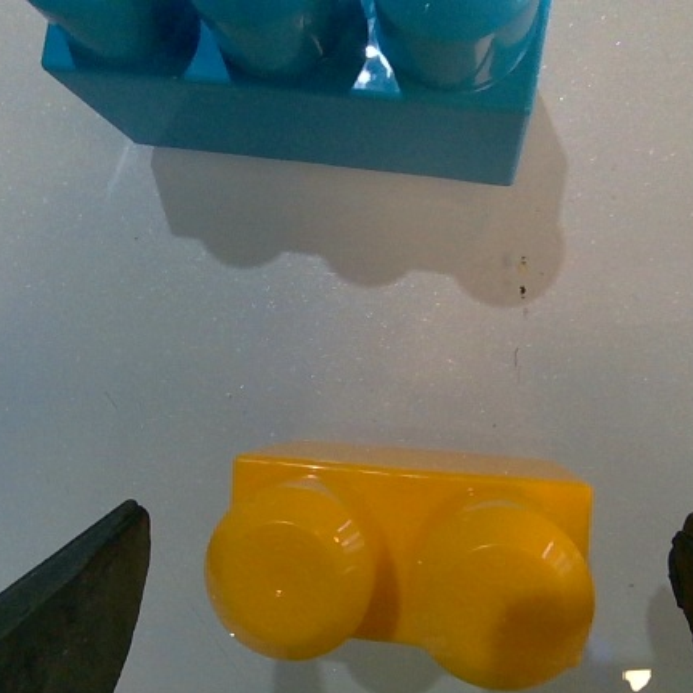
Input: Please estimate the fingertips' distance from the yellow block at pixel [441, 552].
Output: Looks like 1.2 cm.
